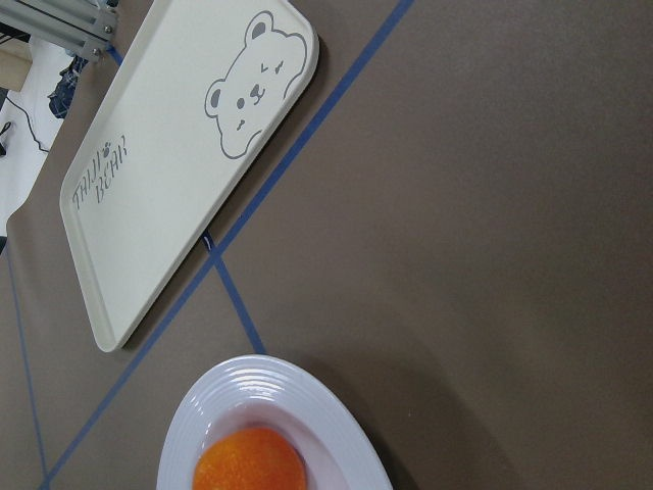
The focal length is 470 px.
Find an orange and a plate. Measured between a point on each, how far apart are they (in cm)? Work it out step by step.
Orange: pixel (255, 458), depth ≈ 27.9 cm
Plate: pixel (246, 392), depth ≈ 31.5 cm
Offset across the image ≈ 3.0 cm
Depth offset = 31.5 - 27.9 = 3.6 cm
Straight-line distance = √(offset across the image² + depth offset²) = √(3.0² + 3.6²) = 4.7 cm
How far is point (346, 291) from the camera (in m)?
0.308
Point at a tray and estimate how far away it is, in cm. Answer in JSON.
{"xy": [214, 71], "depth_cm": 43.3}
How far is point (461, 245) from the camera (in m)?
0.261
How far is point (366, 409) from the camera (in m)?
0.287
